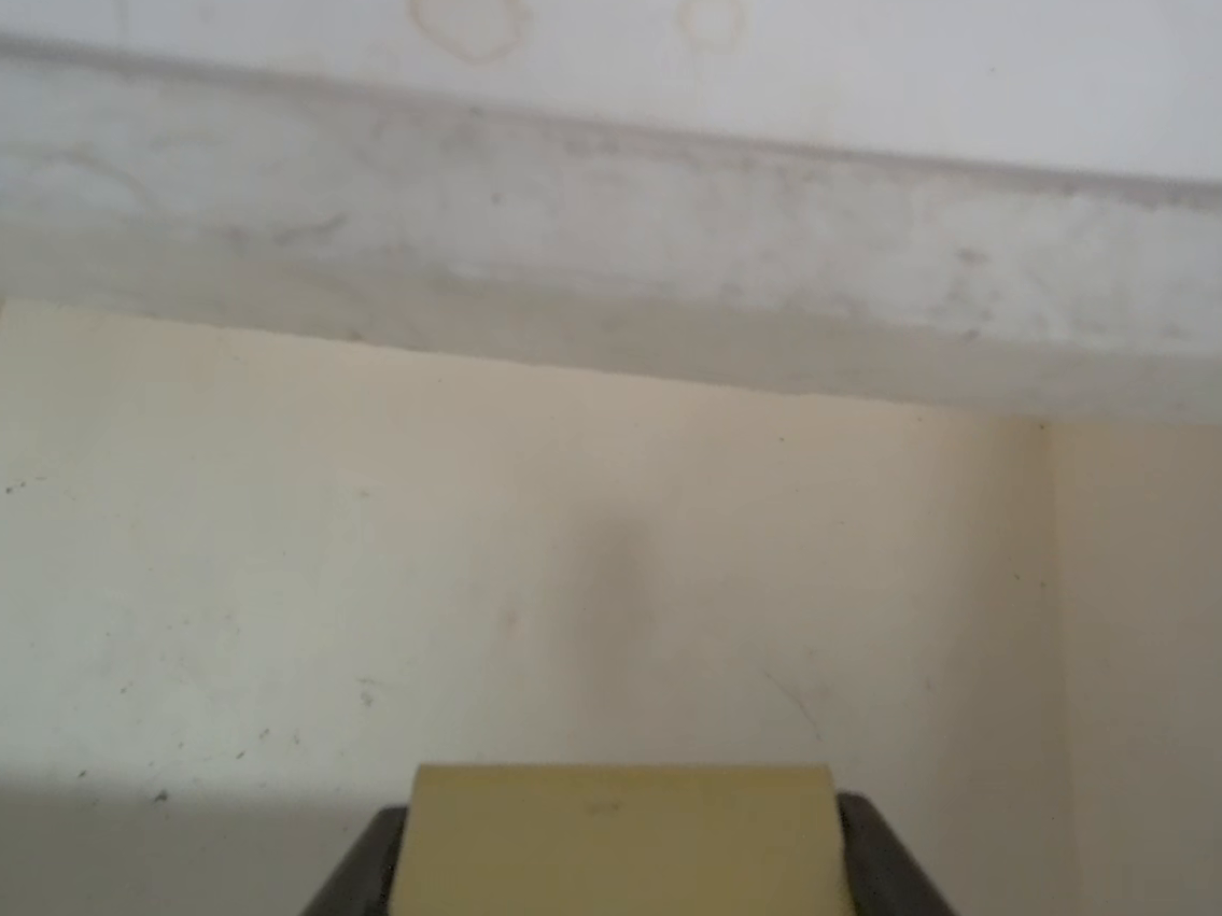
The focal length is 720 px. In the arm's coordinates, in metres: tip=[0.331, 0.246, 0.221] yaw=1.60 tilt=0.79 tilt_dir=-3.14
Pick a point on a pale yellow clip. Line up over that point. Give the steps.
Pale yellow clip: at (624, 871)
Where the gripper would land: (618, 841)
Error right in the image ≈ 0.000 m
Error up in the image ≈ 0.000 m
Image right, in the arm's axes = (cos(yaw), sin(yaw)) = (cos(1.60), sin(1.60)) = (-0.029, 1.000)
Image up, in the arm's axes = (-sin(yaw), cos(yaw)) = (-1.000, -0.029)
Move = error right × image right + error up × image up = 0.000 × (-0.029, 1.000) + 0.000 × (-1.000, -0.029) = (0.000, 0.000) m
Goal = tip + move = (0.331, 0.246) + (0.000, 0.000) = (0.331, 0.246) m
Length of the move = √(0.000² + 0.000²) = 0.000 m
Lined up to begin with (within 0.02 m)? 0.000 < 0.02, so yes
